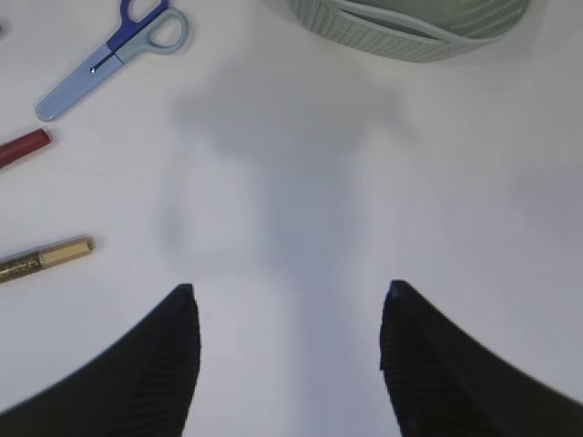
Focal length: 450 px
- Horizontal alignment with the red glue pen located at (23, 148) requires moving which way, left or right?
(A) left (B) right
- (A)
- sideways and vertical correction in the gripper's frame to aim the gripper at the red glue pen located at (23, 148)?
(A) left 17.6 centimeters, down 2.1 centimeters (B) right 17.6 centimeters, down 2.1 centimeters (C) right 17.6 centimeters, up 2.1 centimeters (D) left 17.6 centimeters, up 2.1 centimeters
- (A)
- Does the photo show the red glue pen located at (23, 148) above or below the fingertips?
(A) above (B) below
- (A)
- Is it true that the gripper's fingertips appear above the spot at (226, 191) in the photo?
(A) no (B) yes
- (A)
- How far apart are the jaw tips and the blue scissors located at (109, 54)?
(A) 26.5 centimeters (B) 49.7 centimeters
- (A)
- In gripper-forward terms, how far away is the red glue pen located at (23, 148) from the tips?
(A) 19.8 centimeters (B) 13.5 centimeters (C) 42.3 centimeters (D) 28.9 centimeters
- (A)
